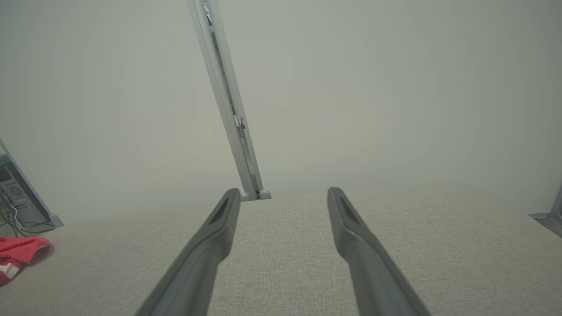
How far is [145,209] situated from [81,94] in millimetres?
446

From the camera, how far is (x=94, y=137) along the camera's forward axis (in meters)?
0.744

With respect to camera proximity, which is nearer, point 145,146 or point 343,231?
point 343,231

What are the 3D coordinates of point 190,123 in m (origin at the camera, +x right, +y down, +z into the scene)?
(-0.291, -0.165, 0.689)

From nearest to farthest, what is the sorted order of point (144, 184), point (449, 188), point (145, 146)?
1. point (449, 188)
2. point (145, 146)
3. point (144, 184)

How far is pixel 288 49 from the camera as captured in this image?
1.892ft

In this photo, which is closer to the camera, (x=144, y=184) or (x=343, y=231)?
(x=343, y=231)

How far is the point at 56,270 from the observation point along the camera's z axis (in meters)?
0.360

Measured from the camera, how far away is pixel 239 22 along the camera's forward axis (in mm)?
565

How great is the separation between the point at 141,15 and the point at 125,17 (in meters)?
0.050

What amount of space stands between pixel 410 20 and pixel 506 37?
23.7 cm

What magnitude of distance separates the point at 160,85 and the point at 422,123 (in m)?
0.774

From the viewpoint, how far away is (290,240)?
0.331 m

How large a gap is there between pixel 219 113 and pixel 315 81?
11.88 inches

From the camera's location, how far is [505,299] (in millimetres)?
202

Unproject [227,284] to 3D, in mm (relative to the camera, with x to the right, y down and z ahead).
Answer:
(-68, 139, 273)

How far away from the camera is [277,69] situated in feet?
1.967

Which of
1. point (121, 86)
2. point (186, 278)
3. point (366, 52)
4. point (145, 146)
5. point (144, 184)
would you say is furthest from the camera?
point (144, 184)

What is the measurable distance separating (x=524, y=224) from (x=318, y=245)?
0.288 metres

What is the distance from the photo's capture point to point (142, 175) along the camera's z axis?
78.9 centimetres

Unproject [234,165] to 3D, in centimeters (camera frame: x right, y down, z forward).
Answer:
(-16.0, -3.2, 73.5)

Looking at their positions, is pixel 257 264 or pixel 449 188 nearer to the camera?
pixel 257 264

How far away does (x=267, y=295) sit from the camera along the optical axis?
25.0 cm
